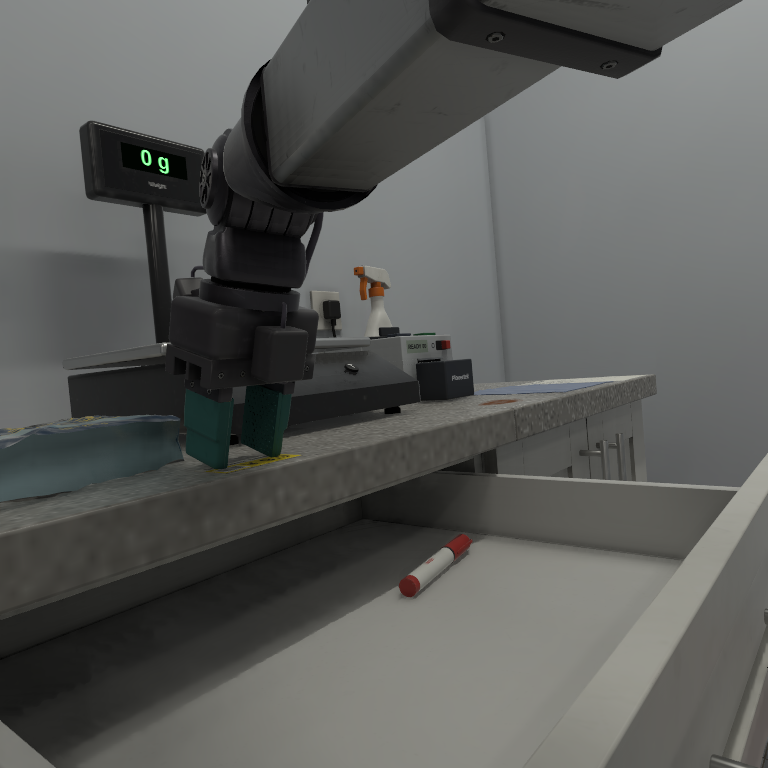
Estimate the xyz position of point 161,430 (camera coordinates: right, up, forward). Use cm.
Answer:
(-16.4, -3.4, 44.0)

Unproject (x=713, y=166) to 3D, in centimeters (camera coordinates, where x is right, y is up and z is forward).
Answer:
(82.5, 54.5, 149.5)

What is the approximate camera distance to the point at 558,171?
1744 millimetres

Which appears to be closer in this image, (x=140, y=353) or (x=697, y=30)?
(x=140, y=353)

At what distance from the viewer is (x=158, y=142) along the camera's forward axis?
0.86 m

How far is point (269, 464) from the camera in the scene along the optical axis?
16.89 inches

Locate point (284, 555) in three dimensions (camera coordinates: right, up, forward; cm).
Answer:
(-11.3, -19.5, 67.8)

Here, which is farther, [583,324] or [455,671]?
[583,324]

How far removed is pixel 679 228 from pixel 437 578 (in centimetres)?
135.7

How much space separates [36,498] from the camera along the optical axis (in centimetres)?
36.5

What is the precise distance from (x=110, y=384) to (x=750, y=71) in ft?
5.23

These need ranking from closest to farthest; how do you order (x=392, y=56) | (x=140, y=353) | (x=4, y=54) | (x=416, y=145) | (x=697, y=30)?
(x=392, y=56)
(x=416, y=145)
(x=140, y=353)
(x=4, y=54)
(x=697, y=30)

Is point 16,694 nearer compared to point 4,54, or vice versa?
point 16,694

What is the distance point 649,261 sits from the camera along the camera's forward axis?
63.27 inches

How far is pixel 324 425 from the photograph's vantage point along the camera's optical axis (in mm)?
692

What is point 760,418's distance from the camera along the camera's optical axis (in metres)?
1.48

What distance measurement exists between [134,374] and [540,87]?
1.59 meters

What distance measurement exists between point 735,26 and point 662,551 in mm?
1467

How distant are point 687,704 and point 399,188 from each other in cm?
143.9

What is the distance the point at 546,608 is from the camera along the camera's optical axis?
1.571 ft

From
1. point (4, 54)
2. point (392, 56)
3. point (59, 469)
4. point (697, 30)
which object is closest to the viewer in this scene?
point (392, 56)

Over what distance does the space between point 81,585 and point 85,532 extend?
0.03 metres

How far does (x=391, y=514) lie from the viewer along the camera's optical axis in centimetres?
77.8
